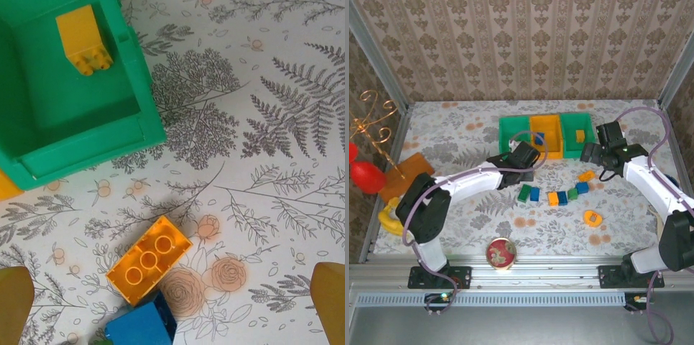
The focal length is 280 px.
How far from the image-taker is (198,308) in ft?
0.721

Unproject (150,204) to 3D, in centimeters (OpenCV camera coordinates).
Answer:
(-1.8, 2.7, 23.5)

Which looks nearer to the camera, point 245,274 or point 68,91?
point 245,274

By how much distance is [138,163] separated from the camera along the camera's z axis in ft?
0.792

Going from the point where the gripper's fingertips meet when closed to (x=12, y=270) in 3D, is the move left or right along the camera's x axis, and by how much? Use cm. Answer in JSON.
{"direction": "left", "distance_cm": 4.9}

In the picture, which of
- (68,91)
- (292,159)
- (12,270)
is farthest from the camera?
(68,91)

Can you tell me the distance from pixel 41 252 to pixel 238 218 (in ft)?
0.558

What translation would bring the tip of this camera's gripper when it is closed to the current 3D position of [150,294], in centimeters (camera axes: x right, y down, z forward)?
(-1.7, 5.9, 12.4)

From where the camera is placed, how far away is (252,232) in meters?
0.223

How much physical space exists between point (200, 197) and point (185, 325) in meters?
0.101

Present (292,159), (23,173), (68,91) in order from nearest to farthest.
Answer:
(23,173) → (292,159) → (68,91)

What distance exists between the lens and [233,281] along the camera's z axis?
21.9 centimetres

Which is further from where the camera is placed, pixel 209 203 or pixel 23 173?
pixel 209 203

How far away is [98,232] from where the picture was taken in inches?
9.35

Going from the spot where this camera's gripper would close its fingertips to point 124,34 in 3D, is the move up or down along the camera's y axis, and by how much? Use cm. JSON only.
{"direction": "up", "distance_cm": 12.0}

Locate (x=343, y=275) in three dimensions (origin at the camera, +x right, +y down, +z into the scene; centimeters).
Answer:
(4.8, 2.9, 7.9)

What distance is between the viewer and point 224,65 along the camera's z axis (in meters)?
0.244

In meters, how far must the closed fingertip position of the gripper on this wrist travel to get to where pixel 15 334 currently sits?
0.051

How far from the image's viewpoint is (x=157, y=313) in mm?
193

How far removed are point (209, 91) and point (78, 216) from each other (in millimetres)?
156

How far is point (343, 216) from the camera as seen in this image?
0.216 metres

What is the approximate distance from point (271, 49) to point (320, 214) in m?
0.144

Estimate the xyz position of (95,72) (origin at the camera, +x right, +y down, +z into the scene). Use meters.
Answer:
(-0.070, -0.091, 0.253)

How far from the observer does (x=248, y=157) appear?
0.231m

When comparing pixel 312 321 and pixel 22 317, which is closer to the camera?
pixel 22 317

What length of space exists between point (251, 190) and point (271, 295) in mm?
82

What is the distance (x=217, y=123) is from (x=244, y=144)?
2.9 centimetres
